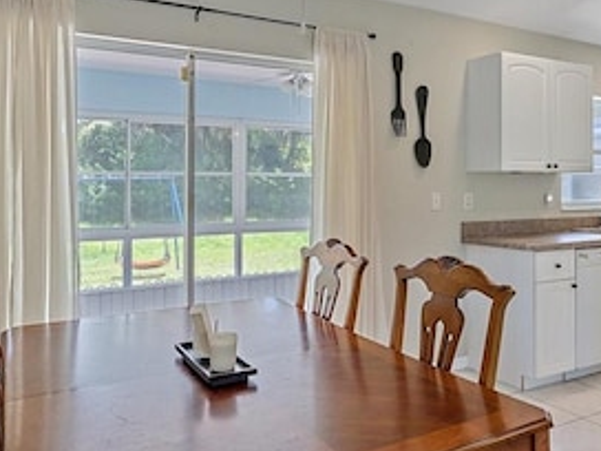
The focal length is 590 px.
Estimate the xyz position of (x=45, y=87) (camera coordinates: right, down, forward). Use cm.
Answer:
(-114, -64, 285)

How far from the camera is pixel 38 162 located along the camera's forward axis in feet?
9.37

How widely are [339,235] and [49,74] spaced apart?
1690mm

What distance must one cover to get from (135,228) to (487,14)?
9.02ft

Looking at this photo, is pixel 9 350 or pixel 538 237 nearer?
pixel 9 350

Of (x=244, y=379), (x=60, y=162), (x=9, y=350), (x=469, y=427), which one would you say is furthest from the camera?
(x=60, y=162)

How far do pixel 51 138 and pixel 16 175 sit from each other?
8.8 inches

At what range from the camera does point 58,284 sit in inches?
115

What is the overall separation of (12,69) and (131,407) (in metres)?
1.94

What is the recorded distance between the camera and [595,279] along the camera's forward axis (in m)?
3.71

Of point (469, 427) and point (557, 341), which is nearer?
point (469, 427)

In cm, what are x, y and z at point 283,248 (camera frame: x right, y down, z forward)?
(-7, 13, 361)

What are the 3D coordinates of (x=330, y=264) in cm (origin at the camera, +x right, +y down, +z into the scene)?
(14, 15, 239)

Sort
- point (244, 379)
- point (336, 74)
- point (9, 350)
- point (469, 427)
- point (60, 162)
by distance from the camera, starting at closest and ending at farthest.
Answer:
point (469, 427) < point (244, 379) < point (9, 350) < point (60, 162) < point (336, 74)

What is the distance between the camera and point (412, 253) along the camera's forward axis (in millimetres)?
3861

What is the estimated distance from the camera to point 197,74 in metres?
3.30

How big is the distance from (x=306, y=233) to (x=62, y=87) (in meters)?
1.52

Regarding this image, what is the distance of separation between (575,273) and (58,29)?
10.6 ft

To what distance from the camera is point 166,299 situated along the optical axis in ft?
11.1

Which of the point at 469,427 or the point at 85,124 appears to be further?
the point at 85,124

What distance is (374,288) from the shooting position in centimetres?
361

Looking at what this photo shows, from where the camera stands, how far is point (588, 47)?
4.56 m

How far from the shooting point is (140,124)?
3.24 metres
